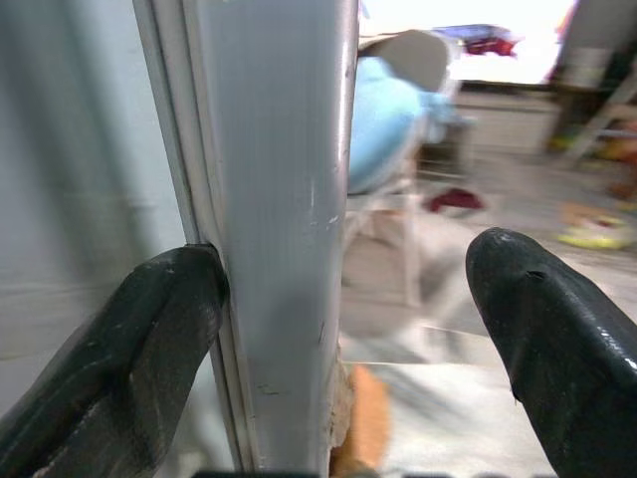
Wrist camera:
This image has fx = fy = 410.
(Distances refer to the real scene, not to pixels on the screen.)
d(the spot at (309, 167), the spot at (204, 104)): 0.9 inches.
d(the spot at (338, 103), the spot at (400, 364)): 40.3 inches.
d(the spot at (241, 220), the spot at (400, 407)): 37.3 inches.
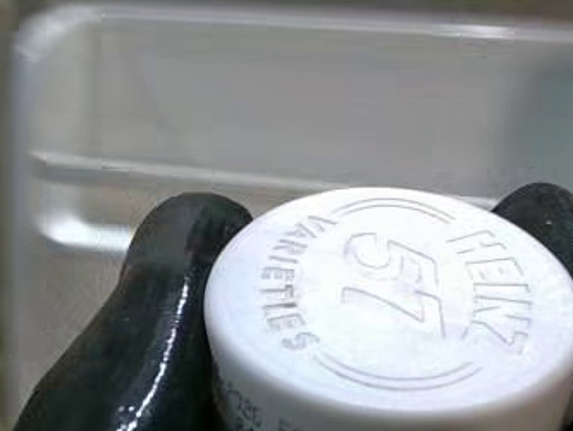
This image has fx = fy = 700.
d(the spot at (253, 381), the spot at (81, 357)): 0.6 inches.
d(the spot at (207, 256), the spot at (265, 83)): 13.9 inches.
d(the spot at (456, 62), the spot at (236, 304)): 13.7 inches.
